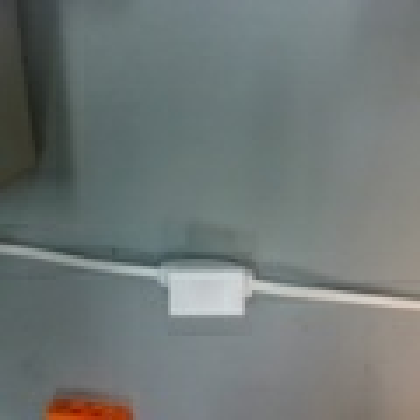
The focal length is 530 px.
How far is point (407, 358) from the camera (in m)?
0.334
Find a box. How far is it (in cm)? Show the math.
Pixel: (208, 288)
Endpoints: (169, 288), (250, 288)
Apparent span = 250 - 169 = 81 px
Real span ~ 4.7 cm
Depth = focal length * real span / apparent span = 530 * 4.7 / 81 = 30.8 cm
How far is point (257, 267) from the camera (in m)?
0.326
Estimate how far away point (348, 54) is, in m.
0.276
